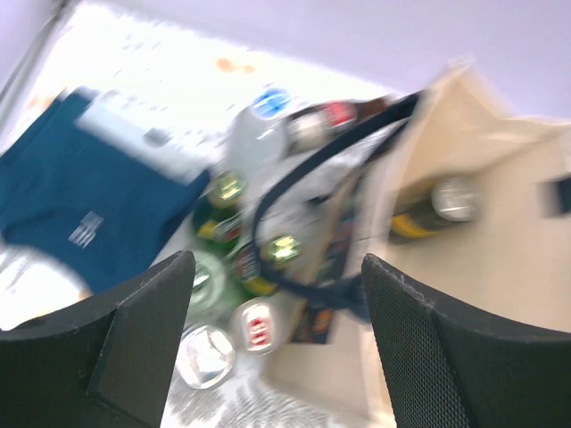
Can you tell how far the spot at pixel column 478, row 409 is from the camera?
2.6 inches
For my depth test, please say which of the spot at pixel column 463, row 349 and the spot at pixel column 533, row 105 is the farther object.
the spot at pixel column 533, row 105
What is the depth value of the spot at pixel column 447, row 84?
12.9 inches
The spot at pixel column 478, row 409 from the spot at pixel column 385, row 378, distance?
2.0 inches
